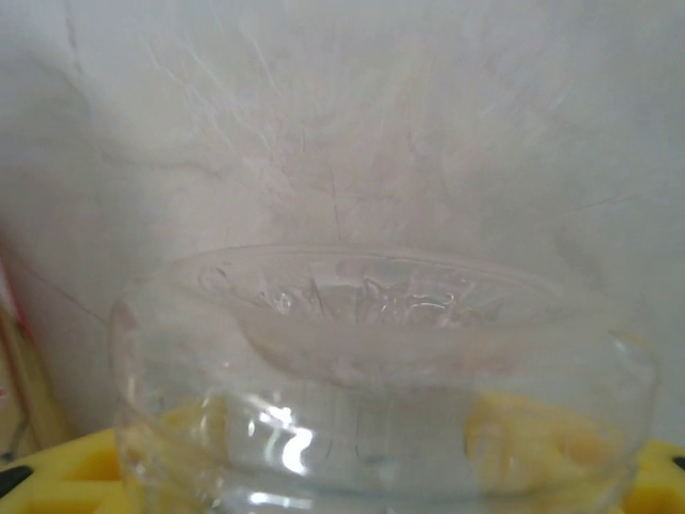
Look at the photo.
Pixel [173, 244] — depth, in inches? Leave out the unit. 5.6
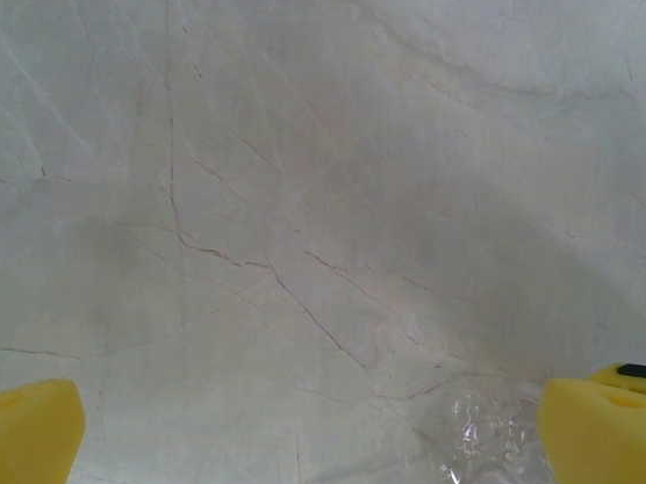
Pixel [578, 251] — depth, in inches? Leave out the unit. 10.0
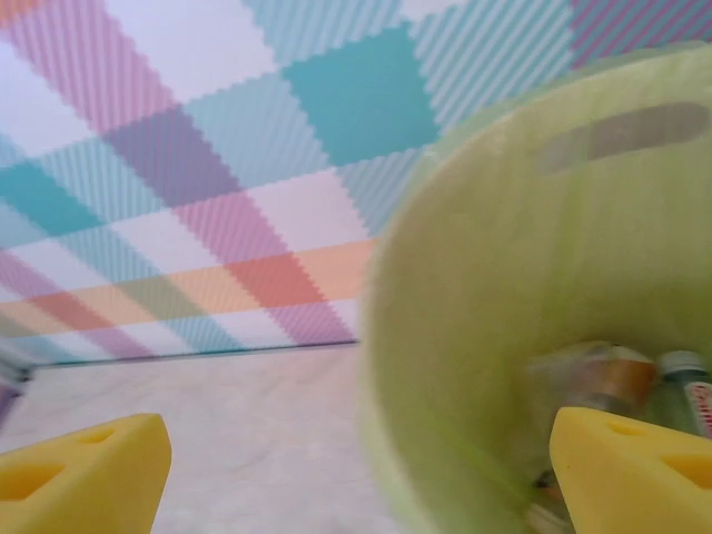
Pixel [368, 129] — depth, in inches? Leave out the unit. 12.5
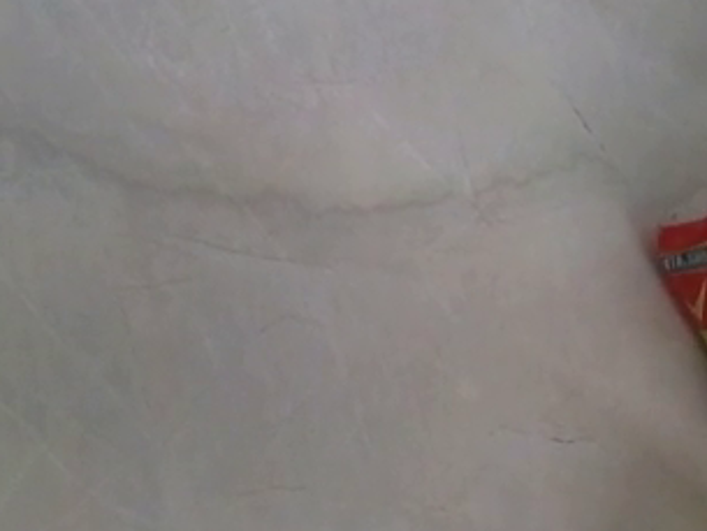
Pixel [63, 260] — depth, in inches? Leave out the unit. 7.5
